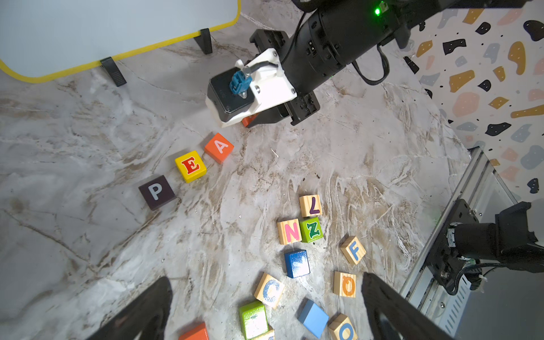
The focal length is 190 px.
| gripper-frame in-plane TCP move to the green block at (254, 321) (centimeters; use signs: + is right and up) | [-1.8, -15.6] |
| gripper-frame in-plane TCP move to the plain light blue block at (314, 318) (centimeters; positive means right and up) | [+6.1, -18.4] |
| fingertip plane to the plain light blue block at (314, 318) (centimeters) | 8.5 |
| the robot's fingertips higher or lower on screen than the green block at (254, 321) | higher |
